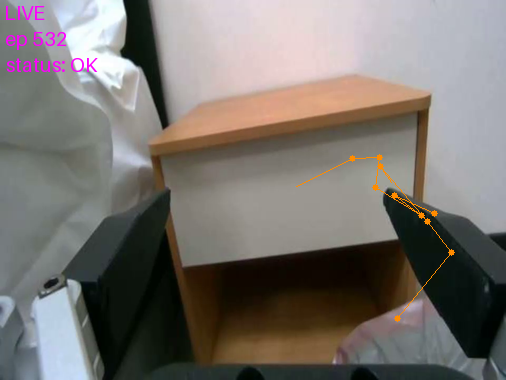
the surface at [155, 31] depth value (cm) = 64.3
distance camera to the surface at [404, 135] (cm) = 34.3
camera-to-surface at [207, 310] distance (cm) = 54.9
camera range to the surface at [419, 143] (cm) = 34.7
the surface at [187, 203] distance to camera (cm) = 39.7
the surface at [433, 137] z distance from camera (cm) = 65.4
